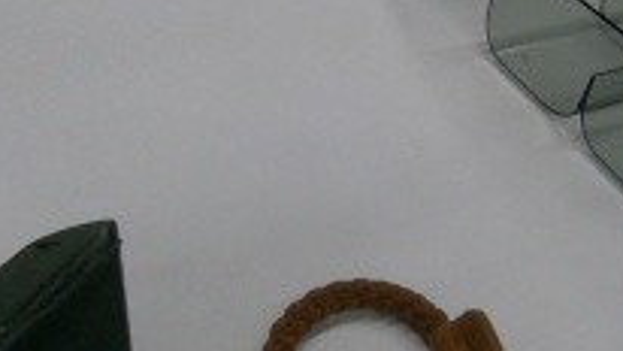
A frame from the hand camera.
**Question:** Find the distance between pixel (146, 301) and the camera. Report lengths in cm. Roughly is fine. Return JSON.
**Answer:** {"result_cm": 18}

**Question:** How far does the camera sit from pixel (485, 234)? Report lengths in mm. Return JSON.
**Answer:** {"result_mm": 198}

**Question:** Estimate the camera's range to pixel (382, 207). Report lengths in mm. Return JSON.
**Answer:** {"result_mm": 204}

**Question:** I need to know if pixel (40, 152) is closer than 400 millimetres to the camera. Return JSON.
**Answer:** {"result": true}

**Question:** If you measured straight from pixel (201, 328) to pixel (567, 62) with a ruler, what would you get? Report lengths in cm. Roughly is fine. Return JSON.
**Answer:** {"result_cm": 15}

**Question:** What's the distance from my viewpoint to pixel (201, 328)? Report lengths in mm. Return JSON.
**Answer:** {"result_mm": 170}

